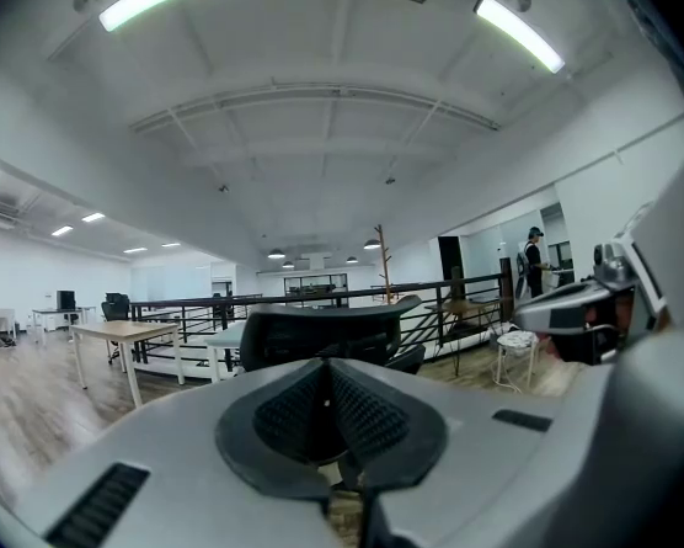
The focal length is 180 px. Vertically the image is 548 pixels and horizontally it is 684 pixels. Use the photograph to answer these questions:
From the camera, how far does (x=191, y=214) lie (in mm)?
3177

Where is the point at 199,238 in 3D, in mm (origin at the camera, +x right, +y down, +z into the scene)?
(-3330, -834, 3613)

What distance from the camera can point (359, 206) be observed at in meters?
5.691

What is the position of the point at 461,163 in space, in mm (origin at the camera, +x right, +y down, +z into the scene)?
(2708, -2408, 3421)

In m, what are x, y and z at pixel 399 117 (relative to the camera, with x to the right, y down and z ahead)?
(1.046, -2.667, 2.585)

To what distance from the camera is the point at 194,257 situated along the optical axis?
5.825 m

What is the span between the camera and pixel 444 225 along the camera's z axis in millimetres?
4510

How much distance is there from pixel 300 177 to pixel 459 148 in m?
3.703

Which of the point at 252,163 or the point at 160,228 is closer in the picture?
the point at 160,228

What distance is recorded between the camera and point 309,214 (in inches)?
231.04

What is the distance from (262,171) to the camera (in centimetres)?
355.9

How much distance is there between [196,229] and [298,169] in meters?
2.726

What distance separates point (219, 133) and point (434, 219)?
5.340m

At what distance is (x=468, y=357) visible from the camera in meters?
2.277

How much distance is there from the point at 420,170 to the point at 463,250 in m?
3.293

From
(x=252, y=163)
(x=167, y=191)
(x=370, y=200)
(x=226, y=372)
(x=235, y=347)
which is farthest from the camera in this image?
(x=370, y=200)

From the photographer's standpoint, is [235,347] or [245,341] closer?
[245,341]

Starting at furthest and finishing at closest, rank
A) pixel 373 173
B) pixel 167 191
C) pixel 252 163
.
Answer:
pixel 373 173
pixel 252 163
pixel 167 191

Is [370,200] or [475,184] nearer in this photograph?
[475,184]

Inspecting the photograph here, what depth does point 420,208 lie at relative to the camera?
17.199 ft

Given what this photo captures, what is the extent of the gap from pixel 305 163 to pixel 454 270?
14.428ft

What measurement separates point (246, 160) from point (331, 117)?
1893mm

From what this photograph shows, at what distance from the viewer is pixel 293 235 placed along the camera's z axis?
6996 mm
